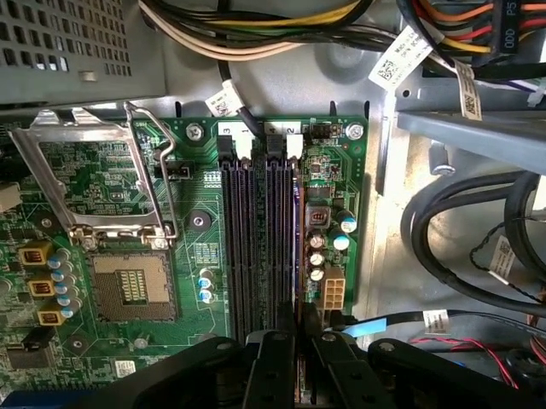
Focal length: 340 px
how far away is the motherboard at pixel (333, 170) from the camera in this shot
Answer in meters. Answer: 0.159 m
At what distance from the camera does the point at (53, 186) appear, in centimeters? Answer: 14.2 cm
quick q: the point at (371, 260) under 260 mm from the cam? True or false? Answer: true
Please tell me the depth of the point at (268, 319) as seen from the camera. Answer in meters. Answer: 0.181 m
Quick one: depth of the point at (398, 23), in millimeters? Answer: 144 mm
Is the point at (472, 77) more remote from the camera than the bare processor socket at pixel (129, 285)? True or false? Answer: false
